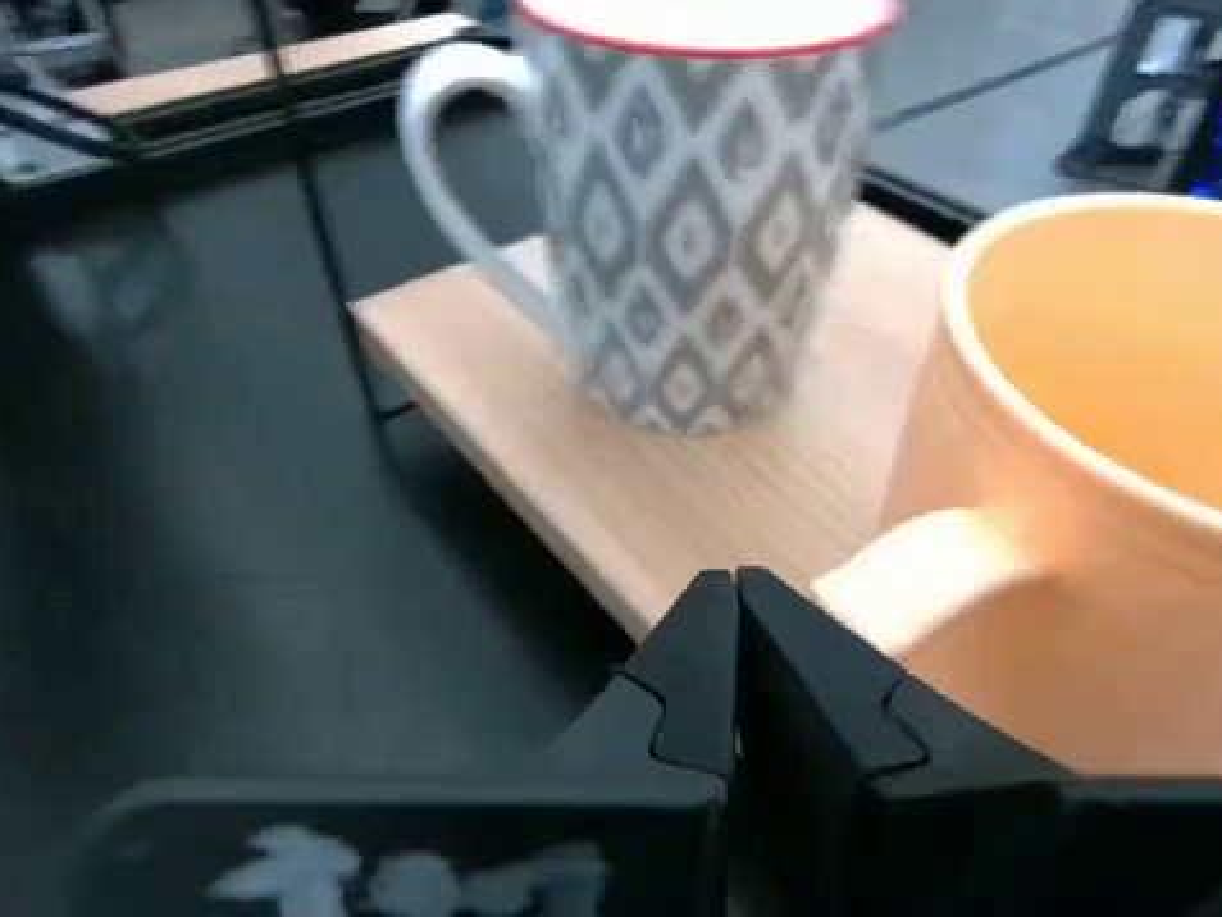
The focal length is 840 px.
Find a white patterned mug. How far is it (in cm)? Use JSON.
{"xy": [700, 203], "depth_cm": 17.1}
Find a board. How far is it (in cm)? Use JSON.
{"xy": [672, 482], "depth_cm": 21.4}
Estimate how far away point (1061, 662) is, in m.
0.11
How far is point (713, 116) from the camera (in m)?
0.16
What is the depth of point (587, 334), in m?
0.21
